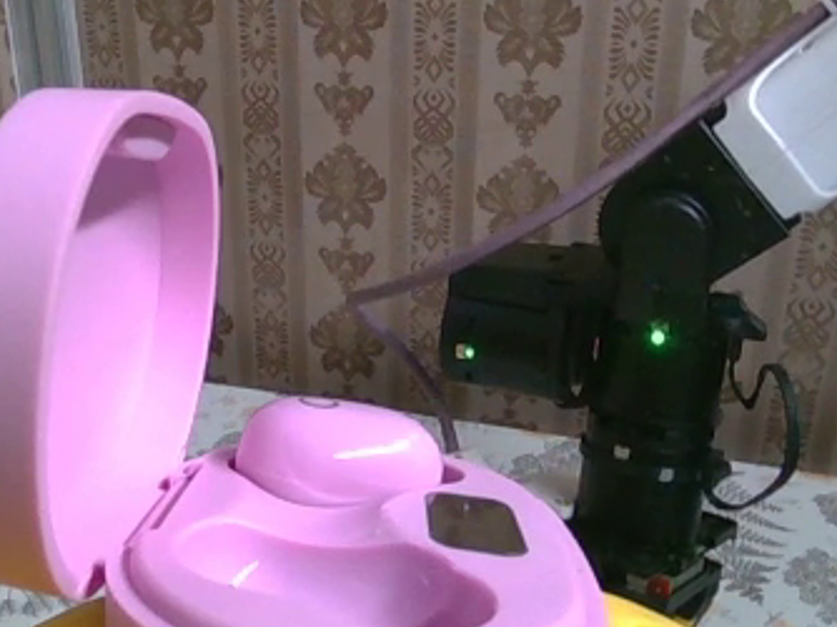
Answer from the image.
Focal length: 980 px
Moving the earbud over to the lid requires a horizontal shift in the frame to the left.
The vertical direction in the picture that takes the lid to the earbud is down.
